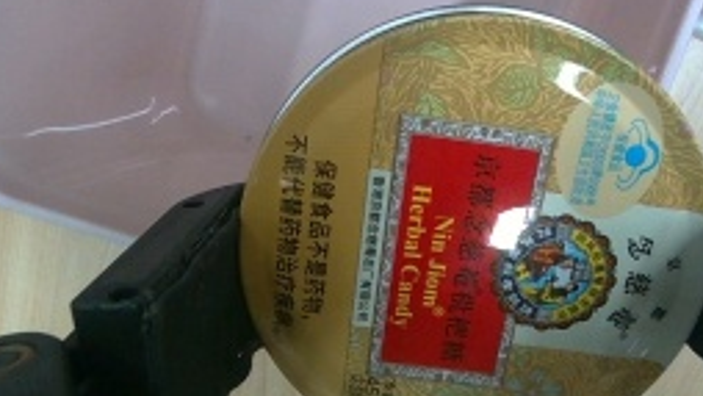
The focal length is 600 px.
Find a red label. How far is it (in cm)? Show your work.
Location: (469, 181)
Endpoints: (440, 368), (475, 141)
Size in pixels = sqrt((475 - 440)^2 + (368 - 141)^2) = 230 px
Real size ≈ 3.4 cm
Depth = focal length * real size / size in pixels = 600 * 3.4 / 230 = 8.9 cm
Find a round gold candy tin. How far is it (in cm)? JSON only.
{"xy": [477, 239], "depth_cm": 8.5}
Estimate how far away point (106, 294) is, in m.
0.067
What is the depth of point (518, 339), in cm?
8.9
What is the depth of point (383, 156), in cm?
8.2
